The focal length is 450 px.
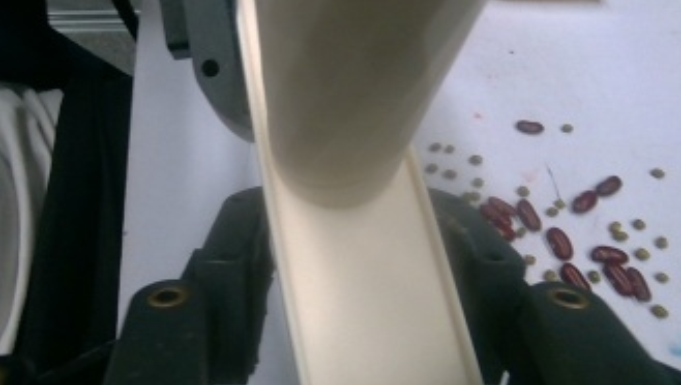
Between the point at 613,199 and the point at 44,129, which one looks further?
the point at 44,129

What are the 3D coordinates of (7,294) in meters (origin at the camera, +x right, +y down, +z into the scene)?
(-0.148, 0.046, 0.187)

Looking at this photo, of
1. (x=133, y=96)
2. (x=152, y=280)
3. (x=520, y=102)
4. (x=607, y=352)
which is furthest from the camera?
(x=520, y=102)

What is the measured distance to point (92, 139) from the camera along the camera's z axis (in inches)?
10.51

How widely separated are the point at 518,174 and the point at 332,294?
18.2 cm

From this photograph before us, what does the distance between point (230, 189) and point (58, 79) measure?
21.1 cm

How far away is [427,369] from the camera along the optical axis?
72mm

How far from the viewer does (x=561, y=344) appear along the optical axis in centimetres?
6.2

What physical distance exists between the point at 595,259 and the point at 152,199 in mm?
202

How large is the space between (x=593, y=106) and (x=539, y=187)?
75 mm

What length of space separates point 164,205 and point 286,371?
91mm

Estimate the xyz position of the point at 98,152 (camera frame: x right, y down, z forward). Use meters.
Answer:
(-0.146, -0.024, 0.262)

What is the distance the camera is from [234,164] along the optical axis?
0.21 meters

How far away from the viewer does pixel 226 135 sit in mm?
223

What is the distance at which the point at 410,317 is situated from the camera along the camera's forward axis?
76 millimetres

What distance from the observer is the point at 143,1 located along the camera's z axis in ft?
0.89

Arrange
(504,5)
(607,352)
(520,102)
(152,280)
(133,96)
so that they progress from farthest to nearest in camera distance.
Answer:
(504,5) → (520,102) → (133,96) → (152,280) → (607,352)

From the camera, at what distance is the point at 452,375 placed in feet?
0.24

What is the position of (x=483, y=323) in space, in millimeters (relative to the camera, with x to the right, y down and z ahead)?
(25, 23, 79)

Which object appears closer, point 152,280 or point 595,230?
point 152,280

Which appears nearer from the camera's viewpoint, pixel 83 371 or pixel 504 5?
pixel 83 371

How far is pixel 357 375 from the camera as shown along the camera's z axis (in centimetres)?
7.0
